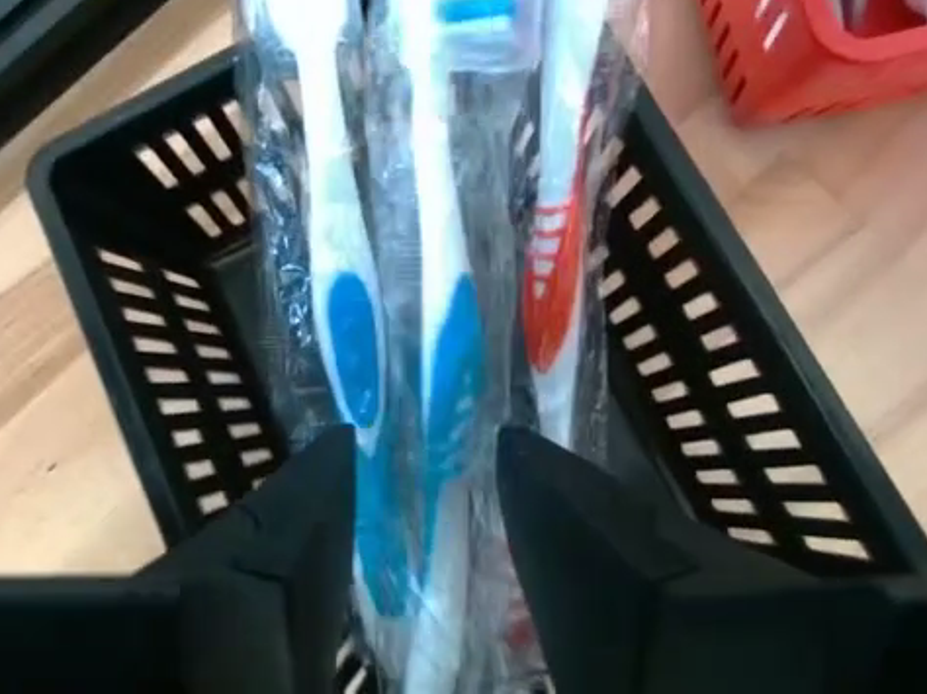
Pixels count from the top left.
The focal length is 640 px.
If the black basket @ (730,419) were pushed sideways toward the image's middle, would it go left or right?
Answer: Left.
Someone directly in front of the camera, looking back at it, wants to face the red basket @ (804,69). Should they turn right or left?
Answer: Left.
